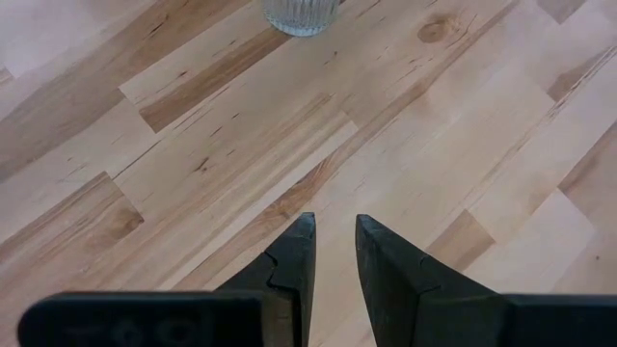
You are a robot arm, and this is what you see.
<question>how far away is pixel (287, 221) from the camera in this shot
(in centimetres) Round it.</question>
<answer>~21 cm</answer>
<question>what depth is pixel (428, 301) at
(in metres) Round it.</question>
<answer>~0.06 m</answer>
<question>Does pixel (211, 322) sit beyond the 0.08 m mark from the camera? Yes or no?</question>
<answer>No</answer>
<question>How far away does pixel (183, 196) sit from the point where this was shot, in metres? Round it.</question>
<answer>~0.21 m</answer>
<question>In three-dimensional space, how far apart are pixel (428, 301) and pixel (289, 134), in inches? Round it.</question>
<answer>~7 in</answer>
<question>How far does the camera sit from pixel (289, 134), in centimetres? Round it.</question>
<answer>~22 cm</answer>
